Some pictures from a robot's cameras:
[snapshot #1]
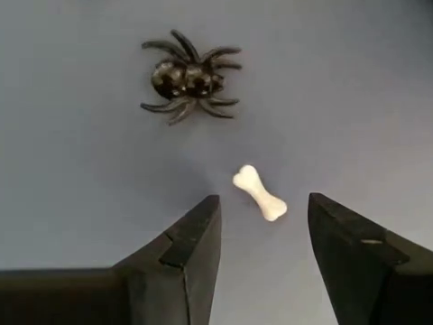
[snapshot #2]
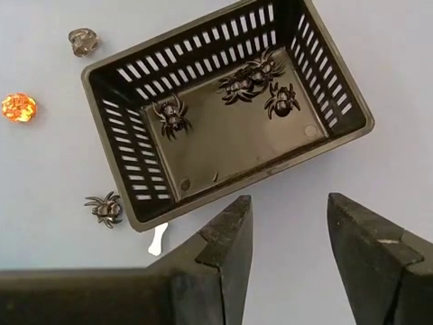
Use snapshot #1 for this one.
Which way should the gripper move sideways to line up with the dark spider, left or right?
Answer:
left
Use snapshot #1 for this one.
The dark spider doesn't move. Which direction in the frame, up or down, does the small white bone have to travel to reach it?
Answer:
up
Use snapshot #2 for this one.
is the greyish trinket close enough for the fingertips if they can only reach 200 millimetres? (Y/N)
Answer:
N
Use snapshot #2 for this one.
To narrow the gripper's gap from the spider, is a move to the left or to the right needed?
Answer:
left
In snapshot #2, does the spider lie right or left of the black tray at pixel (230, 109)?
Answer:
left
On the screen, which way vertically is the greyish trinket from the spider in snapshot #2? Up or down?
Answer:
up
